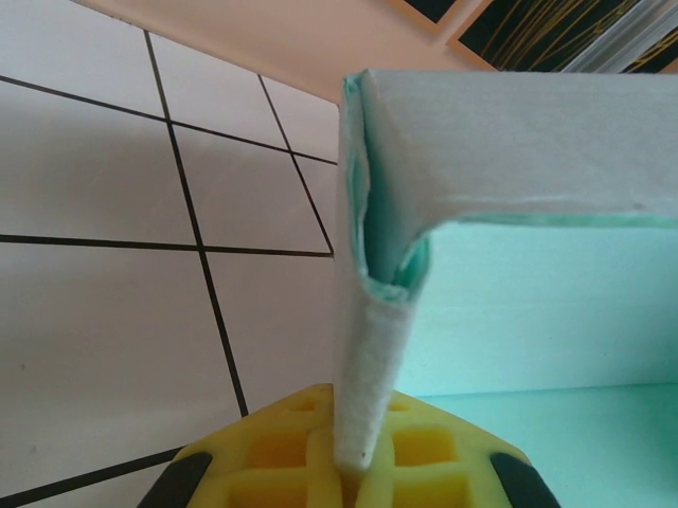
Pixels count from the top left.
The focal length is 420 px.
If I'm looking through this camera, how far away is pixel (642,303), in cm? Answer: 10.3 cm
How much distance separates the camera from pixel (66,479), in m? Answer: 0.140 m
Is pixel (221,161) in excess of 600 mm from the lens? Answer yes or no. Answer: no
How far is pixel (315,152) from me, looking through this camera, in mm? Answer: 364 mm
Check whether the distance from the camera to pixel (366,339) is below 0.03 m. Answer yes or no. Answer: no
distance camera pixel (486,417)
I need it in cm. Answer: 12.4 cm
